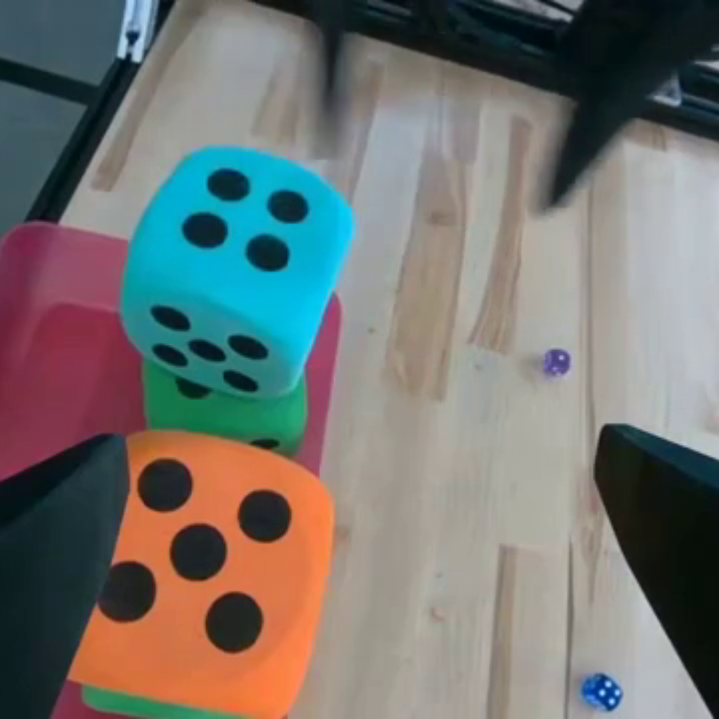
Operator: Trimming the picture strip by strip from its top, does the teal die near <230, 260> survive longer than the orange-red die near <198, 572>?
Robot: no
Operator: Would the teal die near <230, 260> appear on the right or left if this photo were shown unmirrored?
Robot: left
